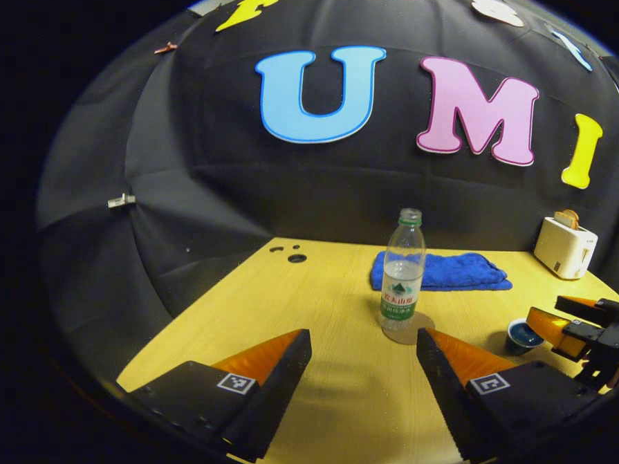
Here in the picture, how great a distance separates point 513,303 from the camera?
31.2cm

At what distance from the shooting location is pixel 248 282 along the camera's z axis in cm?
53.2

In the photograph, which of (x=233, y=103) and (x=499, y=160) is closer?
(x=499, y=160)

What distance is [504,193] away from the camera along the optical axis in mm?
428

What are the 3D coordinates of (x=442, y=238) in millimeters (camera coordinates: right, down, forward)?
(380, 24, 549)

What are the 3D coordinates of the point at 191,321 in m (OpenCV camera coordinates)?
(-0.267, 0.213, 0.389)

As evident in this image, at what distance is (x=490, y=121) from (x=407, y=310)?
0.556 meters

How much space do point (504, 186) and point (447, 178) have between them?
19.1cm

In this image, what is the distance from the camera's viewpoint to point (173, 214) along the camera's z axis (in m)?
0.676

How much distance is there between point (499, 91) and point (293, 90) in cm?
55.8

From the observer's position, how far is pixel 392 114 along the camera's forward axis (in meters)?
0.434

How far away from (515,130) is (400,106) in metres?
0.335

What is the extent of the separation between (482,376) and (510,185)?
63.8 centimetres

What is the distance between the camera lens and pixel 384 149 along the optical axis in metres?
0.481

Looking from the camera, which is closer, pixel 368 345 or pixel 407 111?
pixel 368 345

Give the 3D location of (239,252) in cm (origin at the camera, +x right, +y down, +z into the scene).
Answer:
(-25.3, 8.3, 75.8)

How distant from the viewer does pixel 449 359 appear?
3.37 inches

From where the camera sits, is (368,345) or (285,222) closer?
(368,345)

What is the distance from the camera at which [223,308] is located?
1.439ft

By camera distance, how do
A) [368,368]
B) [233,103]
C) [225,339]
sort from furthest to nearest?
[233,103]
[225,339]
[368,368]

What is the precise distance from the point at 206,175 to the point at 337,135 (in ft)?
1.453

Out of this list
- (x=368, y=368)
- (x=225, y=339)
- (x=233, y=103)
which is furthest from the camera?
(x=233, y=103)

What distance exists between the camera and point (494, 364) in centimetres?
6.3
